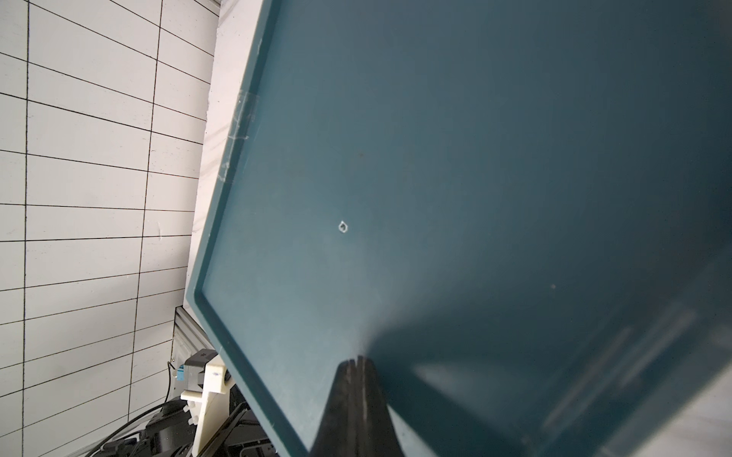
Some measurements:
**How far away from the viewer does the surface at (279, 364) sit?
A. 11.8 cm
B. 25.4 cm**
A.

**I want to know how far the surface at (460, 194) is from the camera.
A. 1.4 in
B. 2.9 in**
B.

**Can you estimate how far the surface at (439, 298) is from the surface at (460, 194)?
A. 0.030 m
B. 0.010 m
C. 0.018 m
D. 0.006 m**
A.

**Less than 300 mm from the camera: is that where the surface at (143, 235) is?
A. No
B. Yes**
A.

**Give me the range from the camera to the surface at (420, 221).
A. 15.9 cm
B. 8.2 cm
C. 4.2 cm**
B.

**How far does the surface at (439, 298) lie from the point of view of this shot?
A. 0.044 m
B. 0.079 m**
B.

